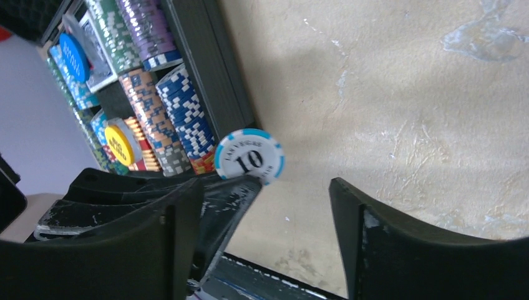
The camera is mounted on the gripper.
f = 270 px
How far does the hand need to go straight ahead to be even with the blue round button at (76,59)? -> 17.0 cm.
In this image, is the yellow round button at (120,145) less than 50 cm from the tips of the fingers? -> Yes.
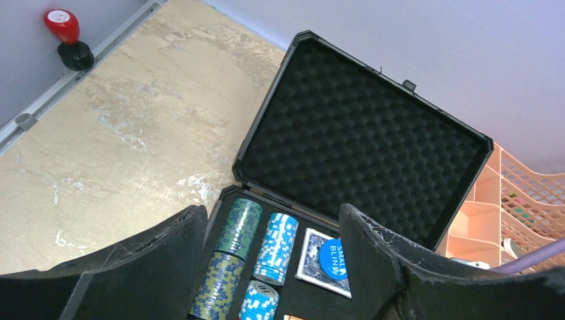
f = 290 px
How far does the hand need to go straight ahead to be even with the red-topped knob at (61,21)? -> 30.2 cm.
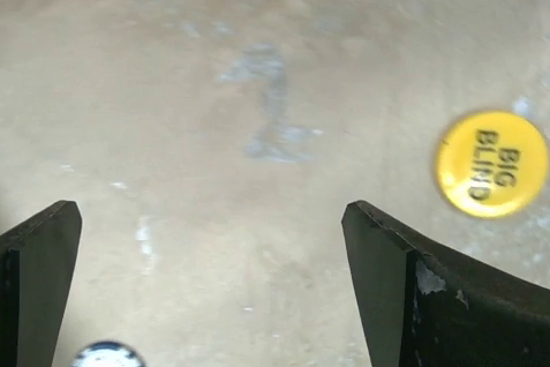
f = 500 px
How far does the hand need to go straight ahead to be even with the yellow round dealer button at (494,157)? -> 6.3 cm.
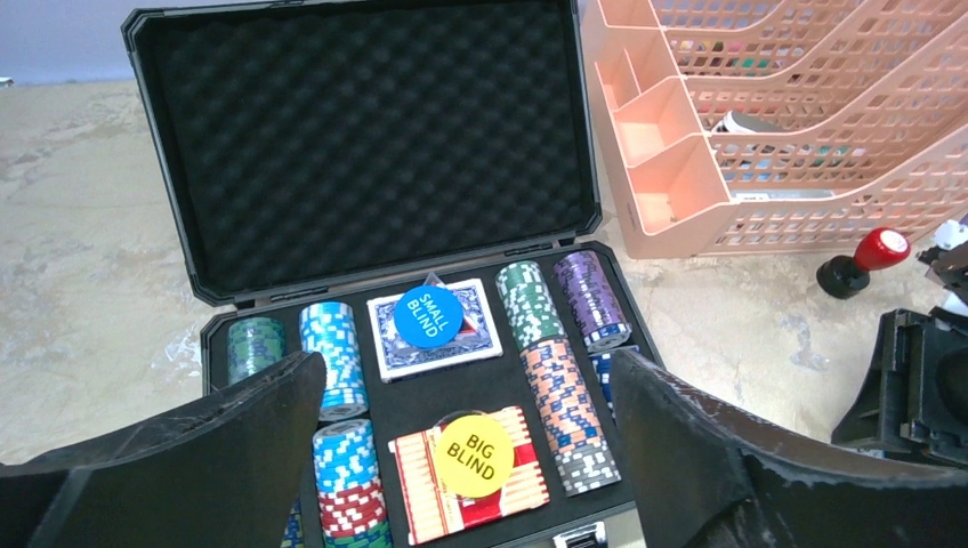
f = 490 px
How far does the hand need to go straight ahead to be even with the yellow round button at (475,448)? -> 4.9 cm.
